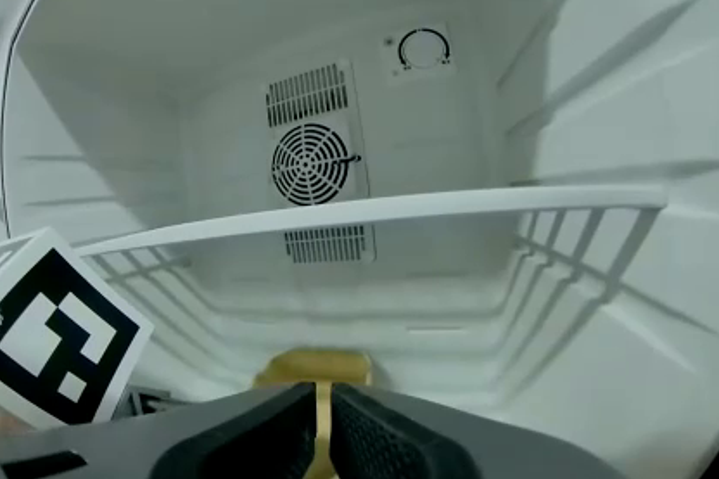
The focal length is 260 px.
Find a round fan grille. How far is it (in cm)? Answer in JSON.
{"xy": [311, 158], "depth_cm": 24.7}
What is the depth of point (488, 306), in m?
0.227
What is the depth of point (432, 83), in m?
0.200
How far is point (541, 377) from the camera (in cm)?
13.0
